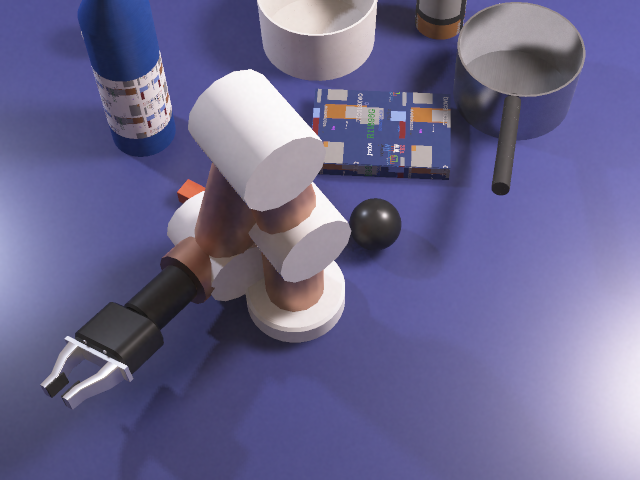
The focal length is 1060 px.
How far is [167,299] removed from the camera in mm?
1213

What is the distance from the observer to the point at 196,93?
4.965 ft

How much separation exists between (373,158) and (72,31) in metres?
0.512

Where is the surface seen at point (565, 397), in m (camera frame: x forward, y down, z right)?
(1.252, 0.185, 0.289)

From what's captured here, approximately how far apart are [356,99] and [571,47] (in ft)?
0.996

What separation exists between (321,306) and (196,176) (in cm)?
28.0

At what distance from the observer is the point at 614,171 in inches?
56.19

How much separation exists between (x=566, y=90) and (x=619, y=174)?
0.136 metres

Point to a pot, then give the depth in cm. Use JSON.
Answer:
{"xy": [518, 65], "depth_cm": 152.6}

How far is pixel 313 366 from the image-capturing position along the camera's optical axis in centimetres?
128.0

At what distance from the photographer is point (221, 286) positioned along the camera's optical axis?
125.9 cm

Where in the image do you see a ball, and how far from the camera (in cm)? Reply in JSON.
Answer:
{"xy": [375, 224], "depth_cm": 131.5}

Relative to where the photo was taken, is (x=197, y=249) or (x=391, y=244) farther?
(x=391, y=244)

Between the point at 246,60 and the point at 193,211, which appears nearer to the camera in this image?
the point at 193,211

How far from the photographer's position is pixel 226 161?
3.255ft

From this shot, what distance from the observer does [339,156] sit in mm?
1417

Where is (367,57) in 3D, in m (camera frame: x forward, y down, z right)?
(1.541, -0.264, 0.069)

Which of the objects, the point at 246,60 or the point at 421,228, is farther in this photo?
the point at 246,60

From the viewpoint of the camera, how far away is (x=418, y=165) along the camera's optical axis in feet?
4.616
